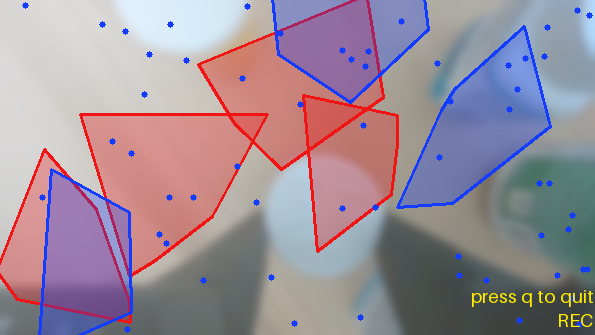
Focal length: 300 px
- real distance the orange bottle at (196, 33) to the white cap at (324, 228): 3.0 inches
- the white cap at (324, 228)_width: 1.5 inches
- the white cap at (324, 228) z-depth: 3.7 inches
